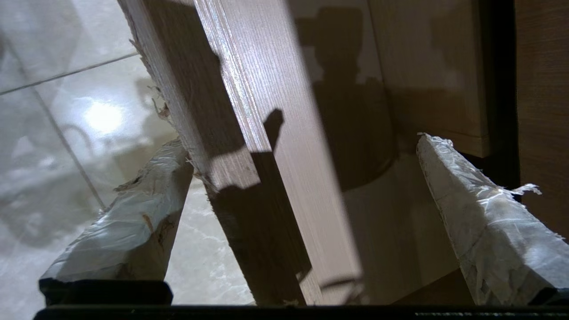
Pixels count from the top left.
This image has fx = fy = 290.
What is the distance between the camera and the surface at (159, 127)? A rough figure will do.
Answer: about 54 centimeters
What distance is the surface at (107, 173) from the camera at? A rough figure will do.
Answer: about 52 centimeters
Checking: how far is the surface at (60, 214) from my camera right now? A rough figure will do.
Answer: about 54 centimeters
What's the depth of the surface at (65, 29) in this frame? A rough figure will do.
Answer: about 47 centimeters
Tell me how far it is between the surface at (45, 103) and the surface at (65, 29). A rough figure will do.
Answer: about 13 centimeters
